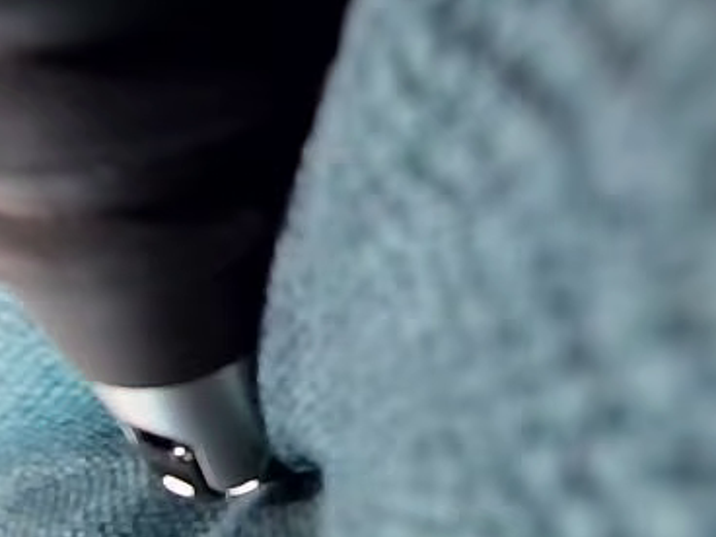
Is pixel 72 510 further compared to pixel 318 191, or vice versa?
pixel 72 510

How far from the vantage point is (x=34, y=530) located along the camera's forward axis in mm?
90

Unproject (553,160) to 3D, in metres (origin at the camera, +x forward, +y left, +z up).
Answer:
(0.049, -0.016, 0.009)

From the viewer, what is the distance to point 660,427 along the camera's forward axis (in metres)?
0.044

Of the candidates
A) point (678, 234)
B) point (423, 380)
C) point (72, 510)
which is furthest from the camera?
point (72, 510)

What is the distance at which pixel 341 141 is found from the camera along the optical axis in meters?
0.067

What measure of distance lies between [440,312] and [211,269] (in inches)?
1.11

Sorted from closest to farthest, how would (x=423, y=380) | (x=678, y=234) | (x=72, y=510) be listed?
1. (x=678, y=234)
2. (x=423, y=380)
3. (x=72, y=510)

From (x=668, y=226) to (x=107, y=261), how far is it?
56mm

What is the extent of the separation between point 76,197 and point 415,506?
5.0 centimetres

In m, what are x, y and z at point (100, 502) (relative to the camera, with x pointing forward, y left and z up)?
(0.092, 0.041, -0.037)

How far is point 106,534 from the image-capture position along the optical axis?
3.45 inches

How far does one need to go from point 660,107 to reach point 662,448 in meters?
0.026

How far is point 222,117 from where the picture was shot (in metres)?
0.064

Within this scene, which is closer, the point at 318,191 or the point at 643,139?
the point at 643,139

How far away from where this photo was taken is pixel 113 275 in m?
0.067

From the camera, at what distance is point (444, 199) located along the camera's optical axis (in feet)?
0.190

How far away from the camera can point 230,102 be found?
0.064m

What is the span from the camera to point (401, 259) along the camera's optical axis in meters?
0.064

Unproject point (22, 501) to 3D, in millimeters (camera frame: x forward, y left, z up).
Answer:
(95, 55, -38)

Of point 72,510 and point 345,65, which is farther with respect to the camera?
point 72,510

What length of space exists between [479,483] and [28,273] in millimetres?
55

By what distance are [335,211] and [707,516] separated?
47 millimetres
